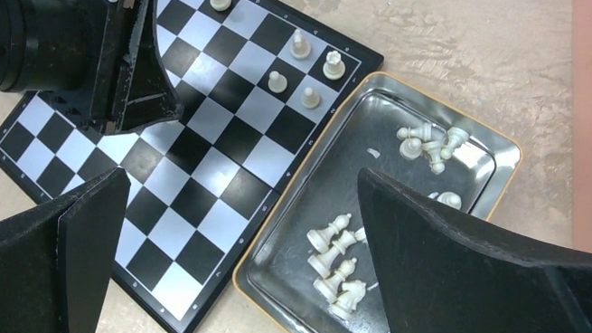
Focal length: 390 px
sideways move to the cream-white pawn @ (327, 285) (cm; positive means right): 6.2
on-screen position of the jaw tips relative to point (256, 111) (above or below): below
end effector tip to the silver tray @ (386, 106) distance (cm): 21.2
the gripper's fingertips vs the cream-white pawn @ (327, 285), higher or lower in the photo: higher
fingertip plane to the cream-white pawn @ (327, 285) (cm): 1.3
